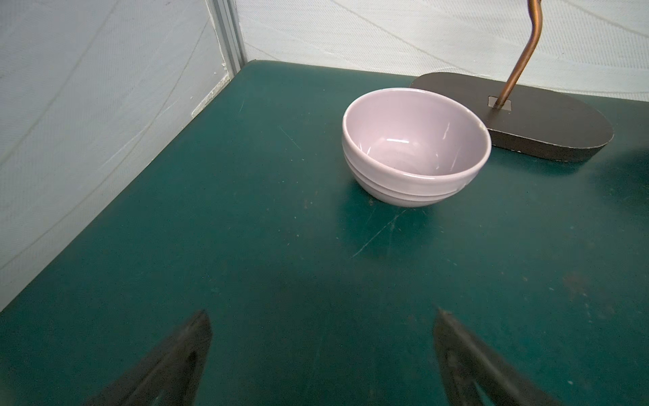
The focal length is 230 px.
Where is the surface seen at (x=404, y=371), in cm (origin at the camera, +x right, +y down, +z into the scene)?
(5.0, 9.8, 13.7)

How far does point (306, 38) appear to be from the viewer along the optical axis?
0.374 metres

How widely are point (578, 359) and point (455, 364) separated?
12.7 centimetres

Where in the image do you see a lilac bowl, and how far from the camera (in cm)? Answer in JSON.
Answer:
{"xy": [416, 147], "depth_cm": 22.9}

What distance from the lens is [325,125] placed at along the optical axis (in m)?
0.291

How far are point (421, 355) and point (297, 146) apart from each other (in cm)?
21.5

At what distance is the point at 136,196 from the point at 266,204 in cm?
13.3

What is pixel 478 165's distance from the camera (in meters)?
0.153

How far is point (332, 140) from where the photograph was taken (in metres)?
0.273

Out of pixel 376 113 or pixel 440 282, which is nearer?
pixel 440 282

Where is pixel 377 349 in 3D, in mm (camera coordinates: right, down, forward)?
(35, 90, 144)

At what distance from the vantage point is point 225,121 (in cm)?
30.1

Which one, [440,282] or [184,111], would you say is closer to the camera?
[440,282]

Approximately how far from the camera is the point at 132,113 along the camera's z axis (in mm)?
282

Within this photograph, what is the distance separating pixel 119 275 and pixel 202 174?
4.28 inches

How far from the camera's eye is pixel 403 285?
16.8 cm

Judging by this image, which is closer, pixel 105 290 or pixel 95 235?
pixel 105 290

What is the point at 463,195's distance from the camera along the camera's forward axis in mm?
218
